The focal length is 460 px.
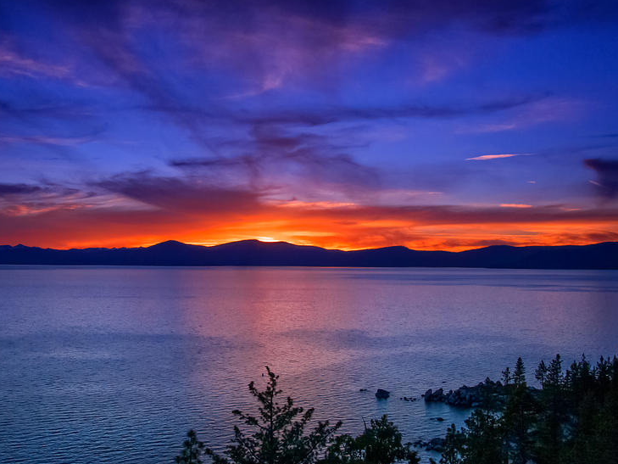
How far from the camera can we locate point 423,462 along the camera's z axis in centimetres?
5019

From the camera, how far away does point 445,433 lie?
5870cm

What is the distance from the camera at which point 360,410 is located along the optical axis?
6676cm

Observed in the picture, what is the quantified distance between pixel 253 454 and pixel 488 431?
78.6ft

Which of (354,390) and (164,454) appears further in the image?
(354,390)

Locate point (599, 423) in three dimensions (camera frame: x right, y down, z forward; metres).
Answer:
(22.89, 15.20, 37.40)

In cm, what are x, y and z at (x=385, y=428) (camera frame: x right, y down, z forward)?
(458, 1195, 2804)

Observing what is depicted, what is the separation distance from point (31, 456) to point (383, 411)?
44.5 m

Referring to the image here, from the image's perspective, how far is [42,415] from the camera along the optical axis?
202 ft

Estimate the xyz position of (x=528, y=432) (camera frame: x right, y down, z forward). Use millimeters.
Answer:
(26809, 24637, 57649)

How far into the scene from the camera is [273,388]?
29.5m

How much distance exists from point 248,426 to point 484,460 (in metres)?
33.0

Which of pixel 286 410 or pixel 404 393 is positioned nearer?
pixel 286 410

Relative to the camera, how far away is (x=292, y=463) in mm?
26410

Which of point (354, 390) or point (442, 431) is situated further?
point (354, 390)

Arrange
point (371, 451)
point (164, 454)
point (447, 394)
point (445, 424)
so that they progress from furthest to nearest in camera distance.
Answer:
point (447, 394)
point (445, 424)
point (164, 454)
point (371, 451)

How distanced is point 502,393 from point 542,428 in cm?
1437

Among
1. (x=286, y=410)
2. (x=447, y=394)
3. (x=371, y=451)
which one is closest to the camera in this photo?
(x=371, y=451)

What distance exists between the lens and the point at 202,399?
70.4 m

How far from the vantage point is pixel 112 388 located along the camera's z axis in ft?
246

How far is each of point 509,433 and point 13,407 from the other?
212 feet

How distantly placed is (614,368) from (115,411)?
7323 cm

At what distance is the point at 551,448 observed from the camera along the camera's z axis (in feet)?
145
